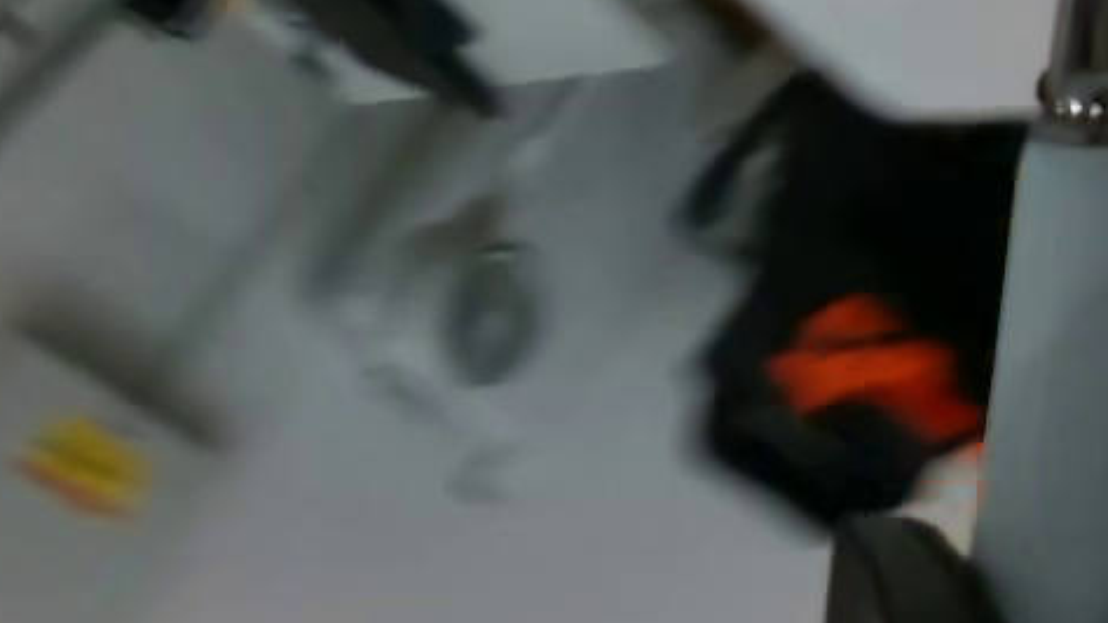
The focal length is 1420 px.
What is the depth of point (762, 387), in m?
2.03
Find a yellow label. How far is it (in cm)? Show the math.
Pixel: (73, 457)
Opposite edges: (38, 433), (144, 502)
Apparent span = sqrt((144 - 38)**2 + (502 - 433)**2) = 126 px
Real span ~ 21.2 cm
Distance = focal length * real span / apparent span = 1420 * 21.2 / 126 = 238.9 cm
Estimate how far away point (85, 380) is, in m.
2.41
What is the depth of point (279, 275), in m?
2.50
